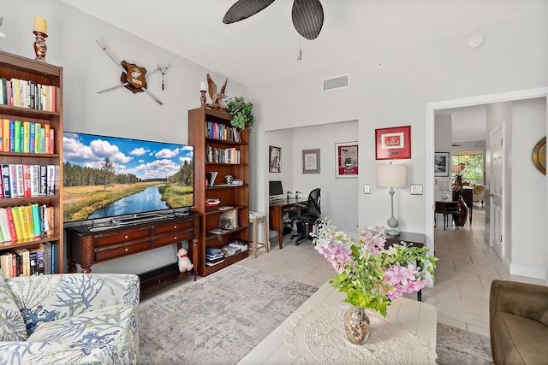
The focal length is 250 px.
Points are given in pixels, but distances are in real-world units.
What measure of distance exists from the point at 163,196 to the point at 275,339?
2.16 m

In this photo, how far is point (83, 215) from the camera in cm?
229

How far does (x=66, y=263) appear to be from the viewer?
234 centimetres

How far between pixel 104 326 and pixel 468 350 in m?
2.39

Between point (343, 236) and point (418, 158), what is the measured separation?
2241 mm

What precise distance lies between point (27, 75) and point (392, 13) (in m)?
3.23

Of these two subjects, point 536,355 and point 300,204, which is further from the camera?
point 300,204

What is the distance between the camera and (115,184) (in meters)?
2.50

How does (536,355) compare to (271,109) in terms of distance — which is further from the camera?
(271,109)

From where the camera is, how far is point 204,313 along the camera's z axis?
2340mm

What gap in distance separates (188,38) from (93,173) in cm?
178

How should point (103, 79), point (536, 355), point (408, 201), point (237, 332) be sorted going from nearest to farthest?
point (536, 355)
point (237, 332)
point (103, 79)
point (408, 201)

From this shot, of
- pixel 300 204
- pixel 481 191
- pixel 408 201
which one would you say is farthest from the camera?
pixel 481 191

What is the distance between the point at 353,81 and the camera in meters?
3.39

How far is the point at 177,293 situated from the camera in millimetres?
2734

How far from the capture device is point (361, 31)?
2713 millimetres

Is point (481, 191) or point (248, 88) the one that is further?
point (481, 191)

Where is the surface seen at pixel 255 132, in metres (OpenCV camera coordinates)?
(-0.32, -0.85, 4.37)

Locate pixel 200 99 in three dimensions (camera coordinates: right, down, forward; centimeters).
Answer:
(-99, -113, 346)

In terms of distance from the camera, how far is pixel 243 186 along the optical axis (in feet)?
13.1

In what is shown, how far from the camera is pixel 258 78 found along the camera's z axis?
4.04m

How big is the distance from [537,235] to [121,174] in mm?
4768

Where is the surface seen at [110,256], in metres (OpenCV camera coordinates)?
(-1.48, 0.68, 2.31)
